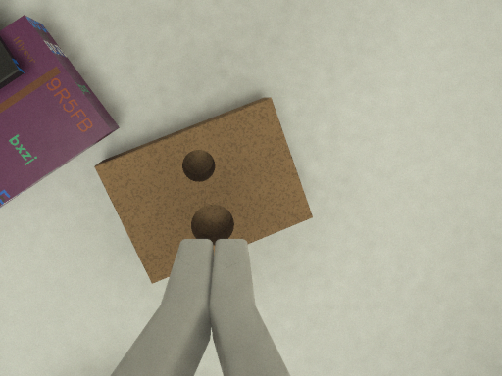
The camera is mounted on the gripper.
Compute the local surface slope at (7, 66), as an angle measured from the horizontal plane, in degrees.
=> approx. 20 degrees
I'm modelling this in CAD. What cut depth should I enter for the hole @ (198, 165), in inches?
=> approx. 0.7 inches
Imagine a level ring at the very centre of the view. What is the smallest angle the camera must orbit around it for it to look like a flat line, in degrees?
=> approx. 75 degrees
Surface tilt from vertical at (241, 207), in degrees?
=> approx. 90 degrees
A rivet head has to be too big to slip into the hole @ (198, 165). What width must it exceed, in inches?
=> approx. 0.6 inches
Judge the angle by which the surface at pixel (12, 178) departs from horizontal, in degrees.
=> approx. 0 degrees
